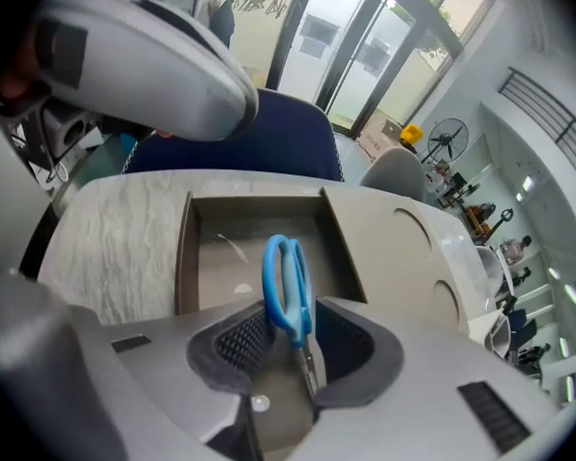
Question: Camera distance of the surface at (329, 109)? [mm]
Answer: It's 1809 mm away.

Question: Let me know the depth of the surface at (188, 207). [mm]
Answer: Roughly 111 mm from the viewpoint.

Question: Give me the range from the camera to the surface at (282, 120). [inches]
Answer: That's 8.0 in.

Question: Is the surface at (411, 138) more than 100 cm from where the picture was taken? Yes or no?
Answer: Yes

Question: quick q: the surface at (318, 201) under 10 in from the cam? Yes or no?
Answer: Yes

